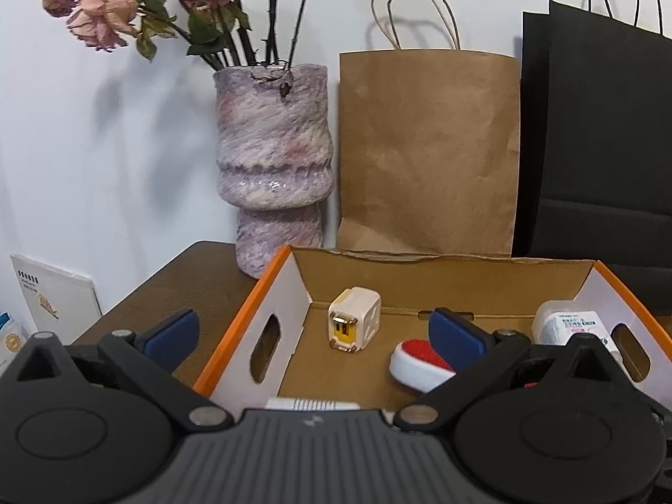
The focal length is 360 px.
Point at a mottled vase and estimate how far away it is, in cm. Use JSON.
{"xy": [273, 171], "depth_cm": 35.3}
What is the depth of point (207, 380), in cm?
17.6
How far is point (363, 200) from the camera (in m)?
0.413
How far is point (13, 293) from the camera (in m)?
0.880
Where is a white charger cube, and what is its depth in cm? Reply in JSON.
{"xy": [354, 319], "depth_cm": 28.5}
